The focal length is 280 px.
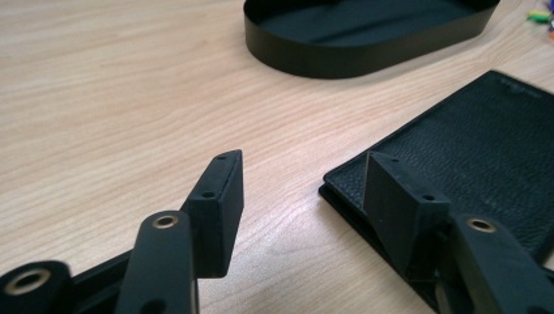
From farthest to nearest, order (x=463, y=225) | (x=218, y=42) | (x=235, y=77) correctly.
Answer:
1. (x=218, y=42)
2. (x=235, y=77)
3. (x=463, y=225)

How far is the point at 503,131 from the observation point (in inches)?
7.09

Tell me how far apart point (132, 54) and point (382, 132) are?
231mm

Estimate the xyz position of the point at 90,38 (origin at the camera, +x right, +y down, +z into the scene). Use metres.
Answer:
(-0.186, -0.118, 0.280)

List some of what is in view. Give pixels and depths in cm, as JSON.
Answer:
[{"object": "wallet", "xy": [484, 151], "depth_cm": 16.8}, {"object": "black oval tray", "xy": [366, 30], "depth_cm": 30.7}]

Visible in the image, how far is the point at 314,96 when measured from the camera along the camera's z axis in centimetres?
22.5

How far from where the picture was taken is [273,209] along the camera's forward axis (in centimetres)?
15.5

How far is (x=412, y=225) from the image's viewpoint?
7.1 cm

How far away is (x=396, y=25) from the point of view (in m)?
0.32

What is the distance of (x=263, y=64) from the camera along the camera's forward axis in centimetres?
25.5

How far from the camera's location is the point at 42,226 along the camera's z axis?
0.471 ft

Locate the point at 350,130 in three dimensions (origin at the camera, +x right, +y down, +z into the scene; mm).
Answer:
(52, -19, 200)

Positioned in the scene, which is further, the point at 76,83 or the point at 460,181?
the point at 76,83

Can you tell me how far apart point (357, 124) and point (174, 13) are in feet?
0.85

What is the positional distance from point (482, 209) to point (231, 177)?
0.13 metres

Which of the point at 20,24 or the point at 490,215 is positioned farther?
the point at 20,24

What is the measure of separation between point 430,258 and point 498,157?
0.431 feet

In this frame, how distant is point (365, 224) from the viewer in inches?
5.78
